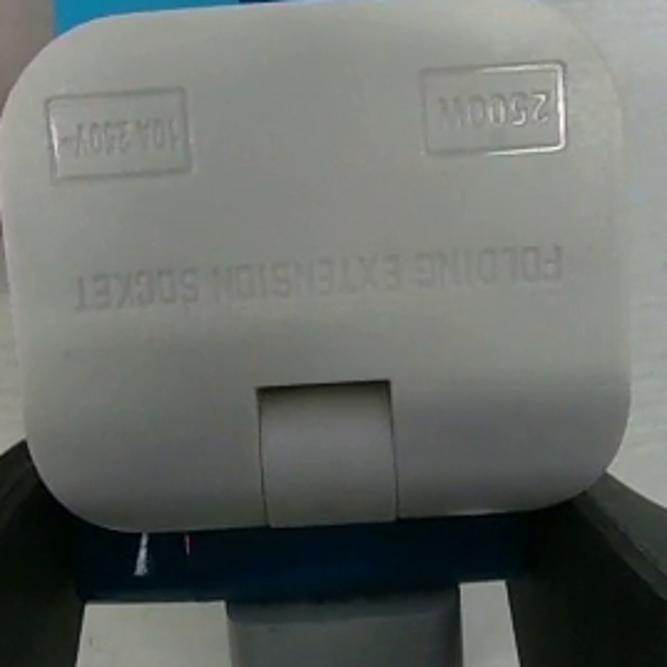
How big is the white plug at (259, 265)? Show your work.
Physical span: about 6.4 cm
Opposite edges: (10, 281), (621, 242)
Span in pixels = sqrt((621 - 10)^2 + (281 - 242)^2) = 612 px
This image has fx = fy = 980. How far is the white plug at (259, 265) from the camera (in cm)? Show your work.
Distance = focal length * physical span / span in pixels = 980 * 6.4 / 612 = 10.2 cm
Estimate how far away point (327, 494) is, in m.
0.10
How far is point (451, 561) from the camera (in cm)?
12.2
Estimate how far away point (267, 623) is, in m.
0.12
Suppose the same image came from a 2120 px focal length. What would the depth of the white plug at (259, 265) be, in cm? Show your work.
Distance = focal length * physical span / span in pixels = 2120 * 6.4 / 612 = 22.2 cm
